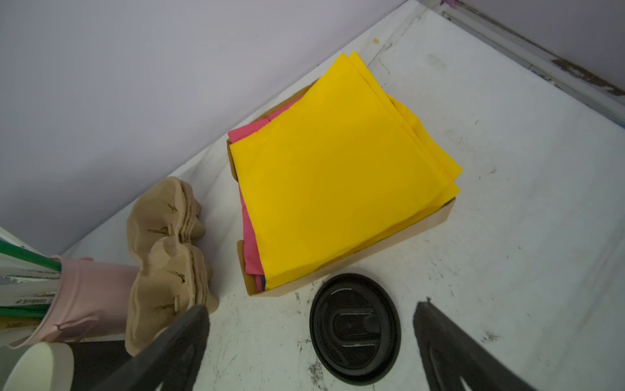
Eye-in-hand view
Input: During a left-to-right gripper sweep in the camera's view, is the lid reached after or before the gripper's present spot?
Output: after
Input: Which way should the camera pan to push the cardboard box at pixel 439,216 out of the frame as quickly as possible: left or right?
Output: left
Input: Which of the gripper's sides, left or right, faces away from the lid from the wrist camera's view?
Output: left
